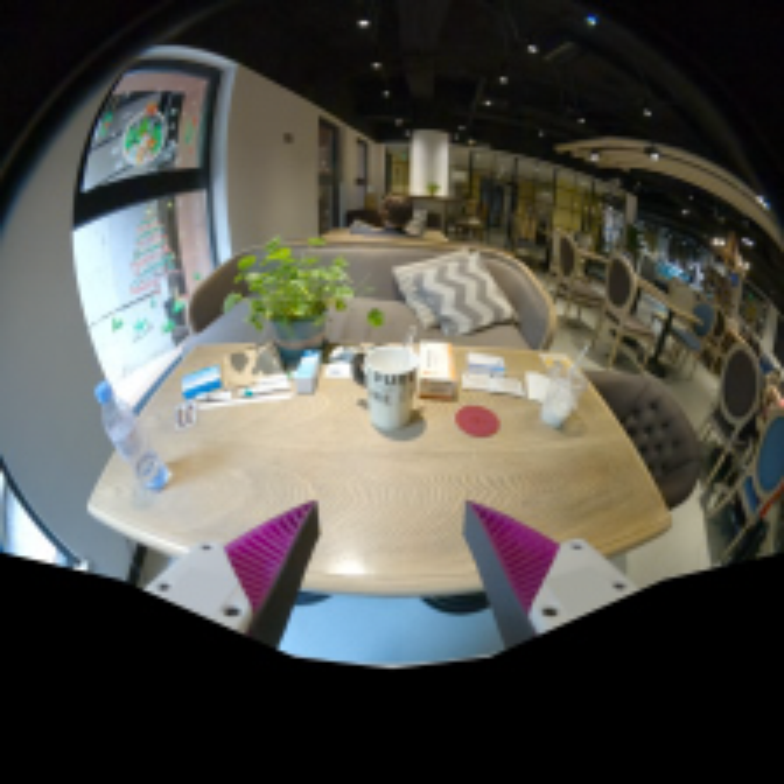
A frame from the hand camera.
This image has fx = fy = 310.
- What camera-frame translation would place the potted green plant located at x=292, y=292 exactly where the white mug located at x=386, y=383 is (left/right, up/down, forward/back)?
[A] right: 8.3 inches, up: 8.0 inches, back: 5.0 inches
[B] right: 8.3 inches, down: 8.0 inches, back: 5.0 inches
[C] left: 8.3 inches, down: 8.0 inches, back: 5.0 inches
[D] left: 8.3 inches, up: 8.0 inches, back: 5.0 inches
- B
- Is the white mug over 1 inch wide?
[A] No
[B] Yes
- B
